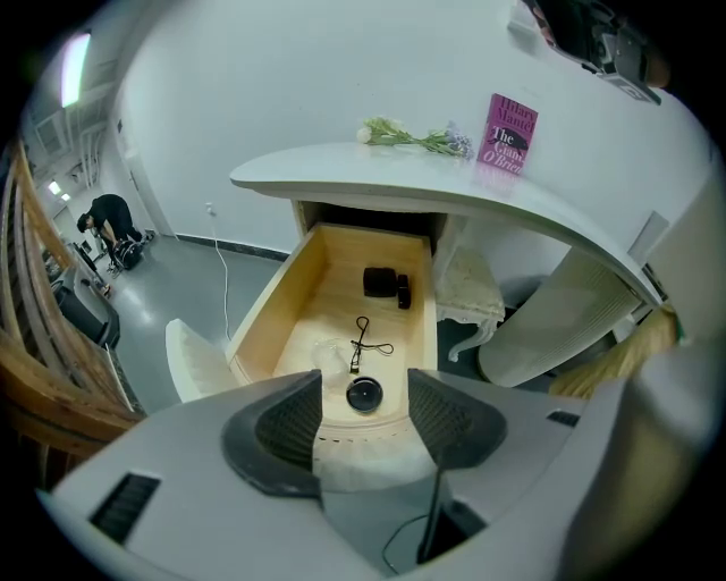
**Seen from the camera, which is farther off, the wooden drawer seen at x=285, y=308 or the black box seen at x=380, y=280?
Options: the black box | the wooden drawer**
the black box

